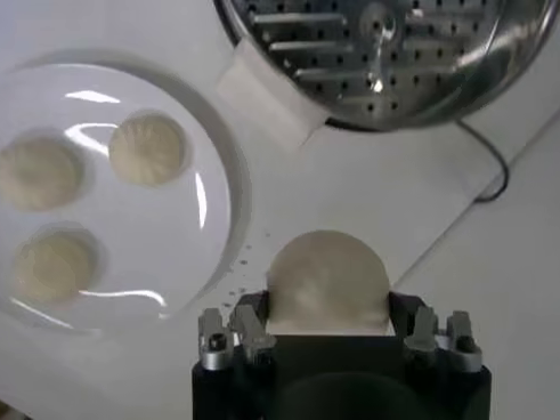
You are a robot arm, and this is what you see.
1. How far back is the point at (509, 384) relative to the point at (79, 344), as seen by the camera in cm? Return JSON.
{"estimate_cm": 11.9}
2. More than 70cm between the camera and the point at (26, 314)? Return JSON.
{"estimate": false}
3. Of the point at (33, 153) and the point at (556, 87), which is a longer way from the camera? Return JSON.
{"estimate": "point at (556, 87)"}
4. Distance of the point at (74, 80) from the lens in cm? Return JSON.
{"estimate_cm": 44.2}
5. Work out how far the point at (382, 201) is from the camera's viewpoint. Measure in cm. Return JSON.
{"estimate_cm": 53.7}
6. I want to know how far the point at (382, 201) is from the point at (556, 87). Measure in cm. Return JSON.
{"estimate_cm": 33.1}
